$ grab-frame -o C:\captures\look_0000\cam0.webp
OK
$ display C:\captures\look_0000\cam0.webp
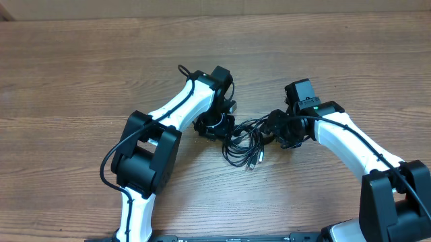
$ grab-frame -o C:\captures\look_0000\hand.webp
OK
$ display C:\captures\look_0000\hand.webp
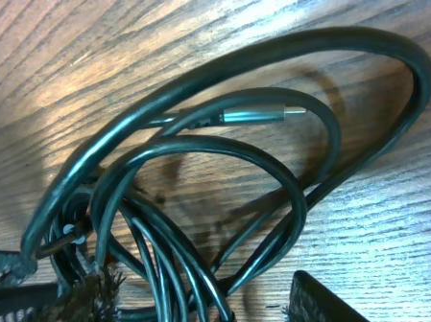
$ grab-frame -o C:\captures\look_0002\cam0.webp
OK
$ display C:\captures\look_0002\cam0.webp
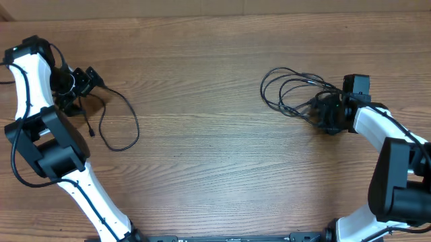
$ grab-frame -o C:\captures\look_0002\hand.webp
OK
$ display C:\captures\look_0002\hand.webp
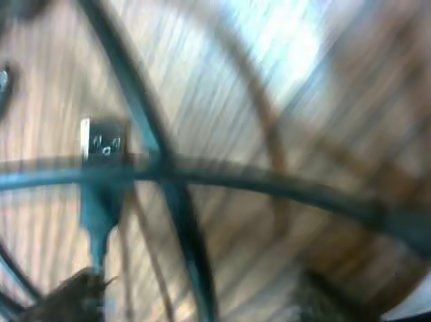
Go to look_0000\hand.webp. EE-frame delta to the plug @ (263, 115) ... right 1 inch, up 2 inches, forward 1 inch
